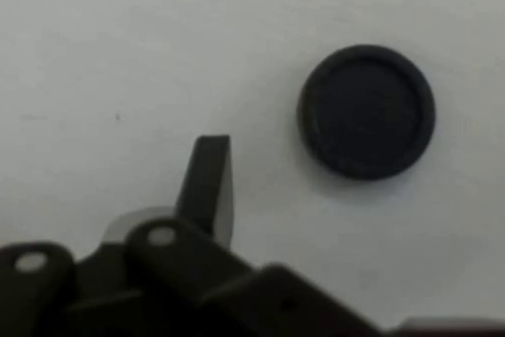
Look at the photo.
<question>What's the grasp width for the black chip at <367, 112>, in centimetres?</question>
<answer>I'd say 3.2 centimetres.</answer>
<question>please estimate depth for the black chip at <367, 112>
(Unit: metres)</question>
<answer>The black chip at <367, 112> sits about 0.167 metres away.</answer>
